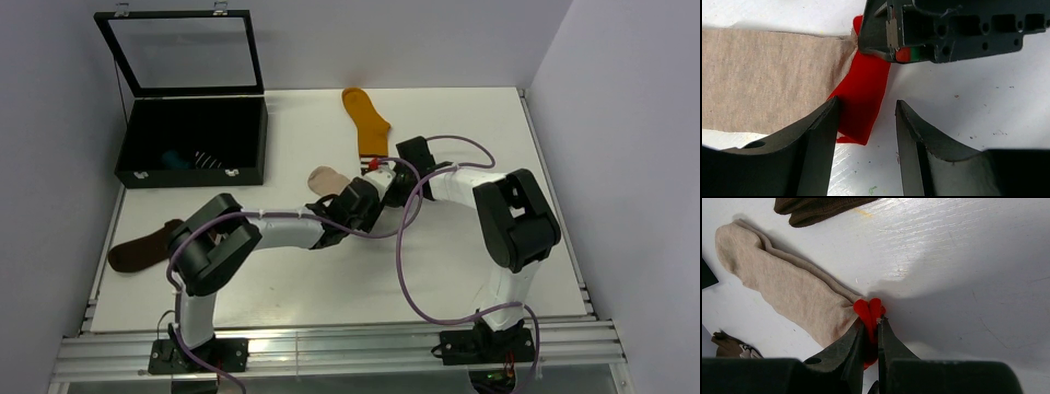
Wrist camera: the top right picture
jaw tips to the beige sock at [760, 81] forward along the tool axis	31 millimetres
